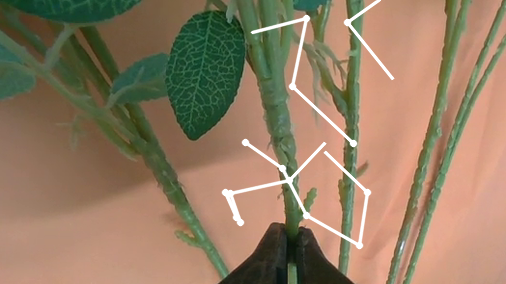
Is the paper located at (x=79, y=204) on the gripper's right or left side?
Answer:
Left.
